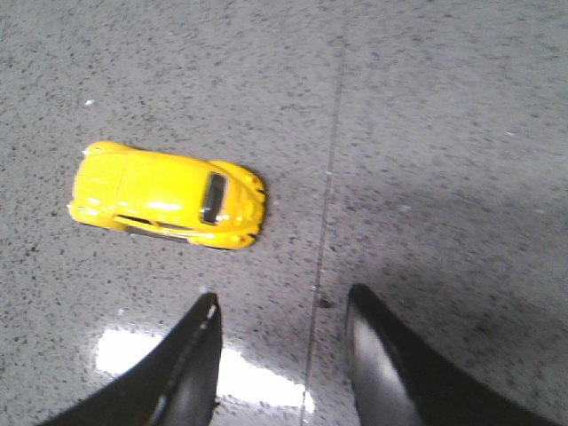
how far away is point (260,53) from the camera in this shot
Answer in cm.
26.9 cm

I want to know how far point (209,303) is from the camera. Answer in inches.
4.1 in

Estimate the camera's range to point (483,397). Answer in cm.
6.6 cm

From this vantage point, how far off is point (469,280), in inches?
8.9 in

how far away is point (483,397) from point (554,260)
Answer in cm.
19.2 cm

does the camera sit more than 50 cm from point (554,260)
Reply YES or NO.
NO

